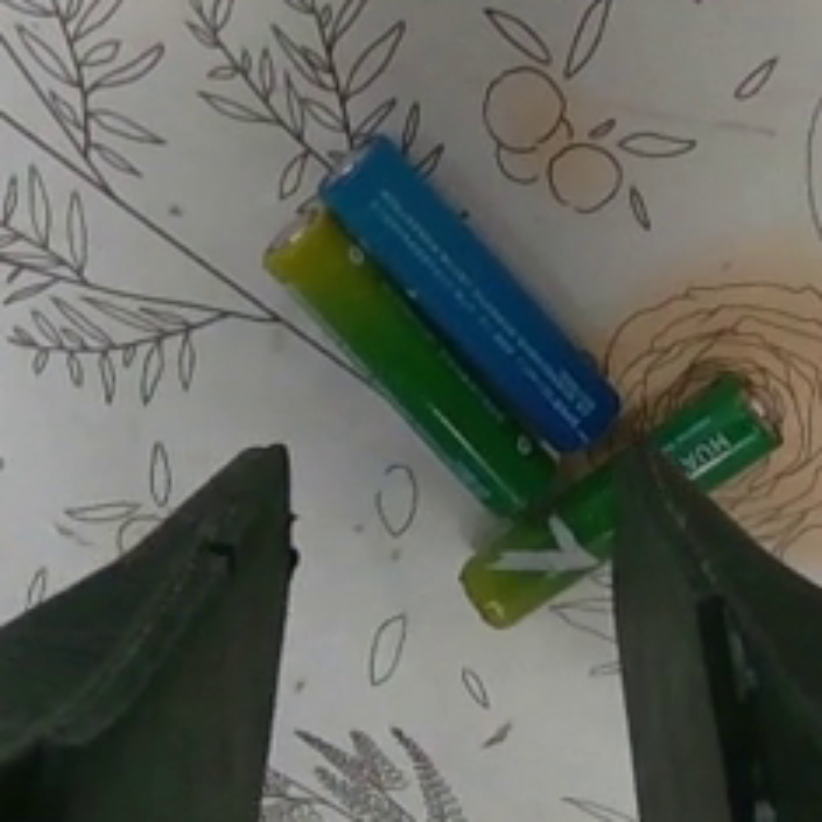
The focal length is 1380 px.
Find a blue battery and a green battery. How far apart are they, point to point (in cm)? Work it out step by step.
Blue battery: pixel (379, 197), depth ≈ 14.9 cm
Green battery: pixel (505, 466), depth ≈ 16.2 cm
Difference in the image plane ≈ 3.4 cm
Depth difference = 16.2 − 14.9 = 1.3 cm
Total distance = √(difference in the image plane² + depth difference²) = √(3.4² + 1.3²) = 3.6 cm
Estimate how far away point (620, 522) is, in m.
0.147
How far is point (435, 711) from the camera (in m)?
0.192
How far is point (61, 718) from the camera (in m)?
0.076
